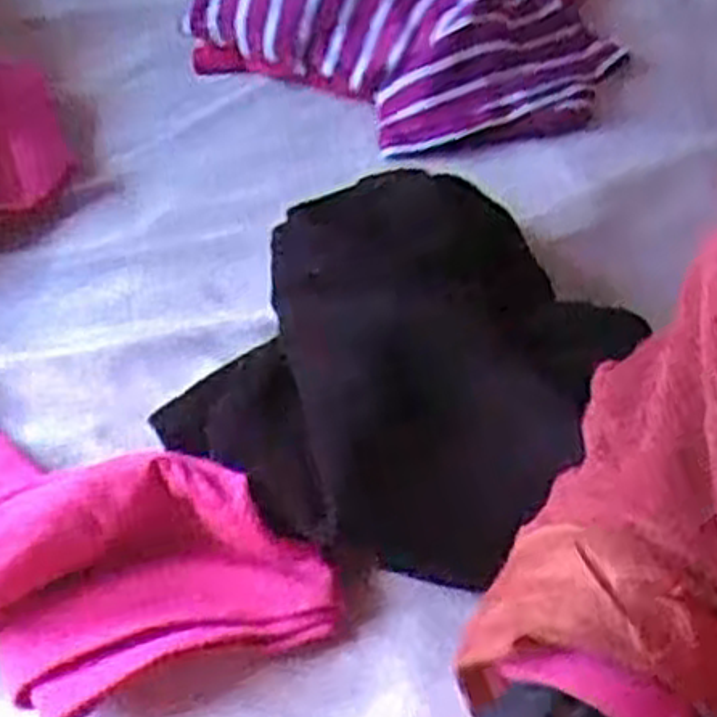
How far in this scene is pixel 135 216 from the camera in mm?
793

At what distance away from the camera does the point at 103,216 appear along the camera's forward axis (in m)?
0.795

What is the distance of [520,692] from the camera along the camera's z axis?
37.7cm

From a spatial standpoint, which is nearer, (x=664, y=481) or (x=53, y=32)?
(x=664, y=481)

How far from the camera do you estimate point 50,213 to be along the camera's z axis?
799 mm

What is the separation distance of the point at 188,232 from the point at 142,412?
0.543 ft

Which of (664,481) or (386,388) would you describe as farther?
(386,388)

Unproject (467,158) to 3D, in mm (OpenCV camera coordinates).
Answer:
(78, -144, 816)

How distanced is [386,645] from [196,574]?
10.3 cm

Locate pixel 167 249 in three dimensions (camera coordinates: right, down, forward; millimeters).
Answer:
(-131, -74, 779)

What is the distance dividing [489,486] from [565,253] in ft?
0.636

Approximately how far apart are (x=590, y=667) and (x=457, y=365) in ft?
0.882

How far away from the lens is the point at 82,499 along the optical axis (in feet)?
1.858

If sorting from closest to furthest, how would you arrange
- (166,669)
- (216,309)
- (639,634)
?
1. (639,634)
2. (166,669)
3. (216,309)

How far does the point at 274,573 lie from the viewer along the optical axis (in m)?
0.574

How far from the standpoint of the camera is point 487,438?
0.632 metres

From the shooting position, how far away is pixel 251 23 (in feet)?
2.851

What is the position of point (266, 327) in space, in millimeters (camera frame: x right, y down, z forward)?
(-58, -20, 714)

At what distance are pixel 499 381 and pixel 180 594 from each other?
0.206 meters

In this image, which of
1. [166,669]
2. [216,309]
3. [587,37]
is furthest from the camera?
[587,37]

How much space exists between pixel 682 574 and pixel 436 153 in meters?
0.504

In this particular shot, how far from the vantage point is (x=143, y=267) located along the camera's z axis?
0.762 m

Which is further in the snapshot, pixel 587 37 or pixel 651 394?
pixel 587 37
